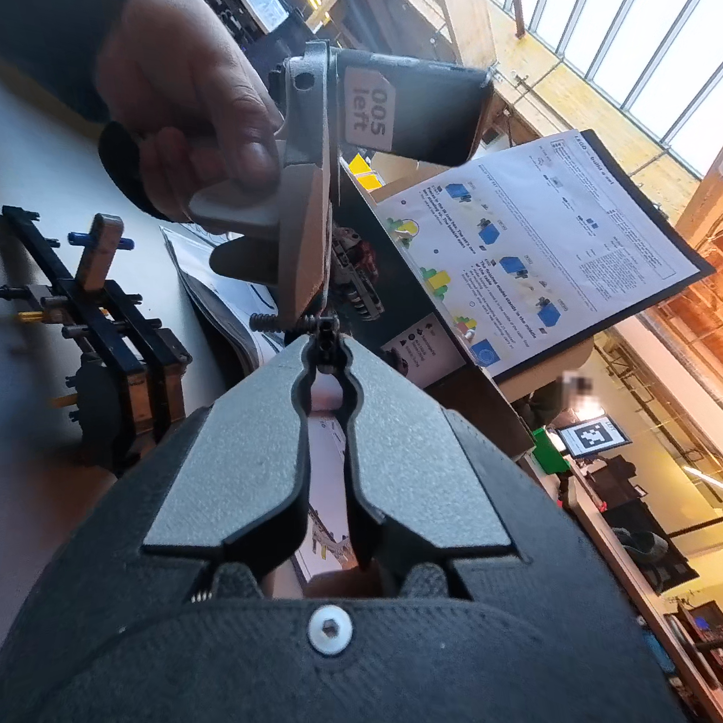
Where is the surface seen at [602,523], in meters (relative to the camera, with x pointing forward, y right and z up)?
(1.833, 1.101, -0.764)

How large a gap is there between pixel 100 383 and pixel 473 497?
144mm

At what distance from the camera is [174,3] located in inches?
6.63

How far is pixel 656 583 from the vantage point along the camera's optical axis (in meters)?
2.077

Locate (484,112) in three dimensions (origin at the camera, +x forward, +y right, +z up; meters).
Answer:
(0.209, 0.063, 0.130)

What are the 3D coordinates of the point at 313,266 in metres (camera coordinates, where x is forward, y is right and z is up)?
(0.144, -0.020, 0.036)

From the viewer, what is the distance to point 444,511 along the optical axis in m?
0.071

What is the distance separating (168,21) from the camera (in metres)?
0.166

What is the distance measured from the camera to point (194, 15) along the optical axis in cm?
17.0

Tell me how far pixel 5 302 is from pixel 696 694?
2019mm

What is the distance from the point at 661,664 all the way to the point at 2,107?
2.311 metres

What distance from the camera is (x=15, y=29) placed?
0.573ft

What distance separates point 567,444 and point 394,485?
2.659 meters

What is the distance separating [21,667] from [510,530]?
0.076m

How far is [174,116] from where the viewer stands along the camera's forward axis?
0.604 ft

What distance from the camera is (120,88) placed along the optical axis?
18.0cm

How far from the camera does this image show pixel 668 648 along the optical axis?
1340 mm

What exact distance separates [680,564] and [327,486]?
267.0 cm
